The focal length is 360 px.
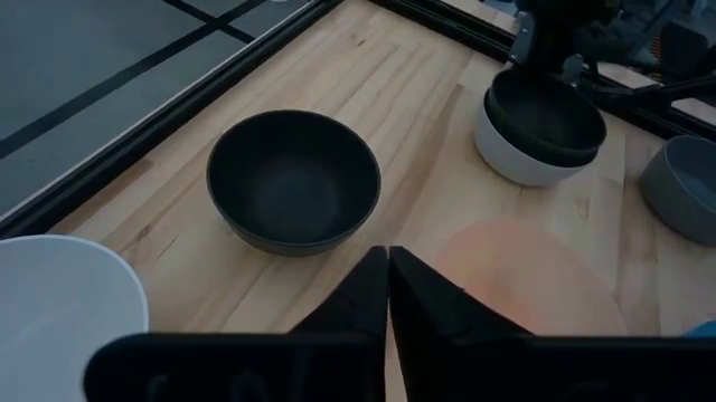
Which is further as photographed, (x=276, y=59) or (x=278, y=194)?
(x=276, y=59)

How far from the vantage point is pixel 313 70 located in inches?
20.33

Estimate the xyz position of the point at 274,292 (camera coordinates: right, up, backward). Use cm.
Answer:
(-7.8, -7.9, -32.8)

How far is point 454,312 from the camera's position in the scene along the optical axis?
2.61 inches

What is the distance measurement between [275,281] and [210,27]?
7.198 ft

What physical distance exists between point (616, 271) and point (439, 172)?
9.48 inches

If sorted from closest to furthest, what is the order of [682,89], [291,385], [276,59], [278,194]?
[291,385], [278,194], [276,59], [682,89]

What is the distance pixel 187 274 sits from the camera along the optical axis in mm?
321

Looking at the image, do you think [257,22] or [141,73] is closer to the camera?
[141,73]

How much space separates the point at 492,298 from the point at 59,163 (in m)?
1.697

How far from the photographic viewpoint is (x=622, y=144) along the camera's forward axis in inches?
22.73

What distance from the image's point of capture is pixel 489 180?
46.5cm

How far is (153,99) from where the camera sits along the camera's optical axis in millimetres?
1679

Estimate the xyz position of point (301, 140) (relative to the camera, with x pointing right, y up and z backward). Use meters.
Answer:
(-0.061, 0.067, -0.374)

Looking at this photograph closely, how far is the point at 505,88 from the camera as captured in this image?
1.608ft

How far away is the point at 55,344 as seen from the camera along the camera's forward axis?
27.1cm

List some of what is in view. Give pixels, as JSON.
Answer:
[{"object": "grey bowl", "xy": [682, 184]}]

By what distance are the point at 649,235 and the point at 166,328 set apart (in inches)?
22.56
